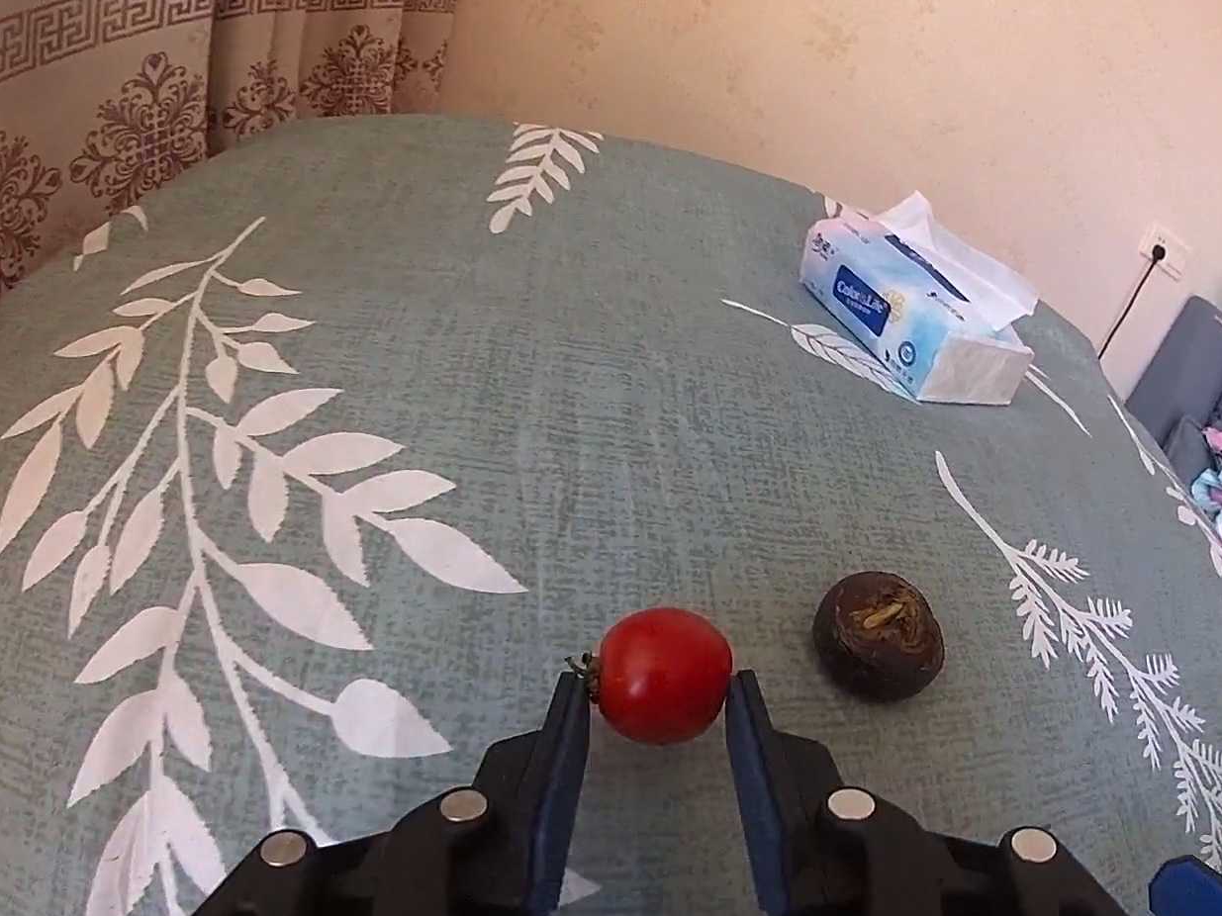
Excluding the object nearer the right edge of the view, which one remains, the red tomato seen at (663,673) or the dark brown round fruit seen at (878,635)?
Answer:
the red tomato
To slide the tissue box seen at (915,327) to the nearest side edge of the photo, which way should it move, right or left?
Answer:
right
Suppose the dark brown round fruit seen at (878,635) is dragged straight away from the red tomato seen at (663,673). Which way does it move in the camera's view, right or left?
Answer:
right
